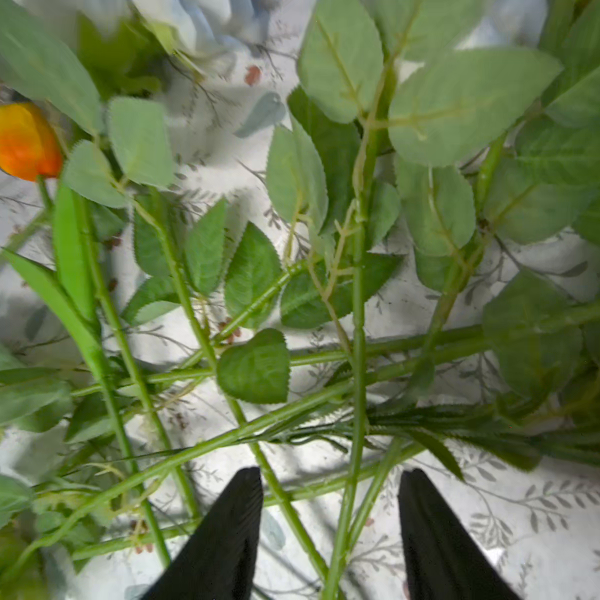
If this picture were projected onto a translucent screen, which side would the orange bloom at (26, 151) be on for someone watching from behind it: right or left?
Right.

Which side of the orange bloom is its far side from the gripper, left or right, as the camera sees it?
Left.

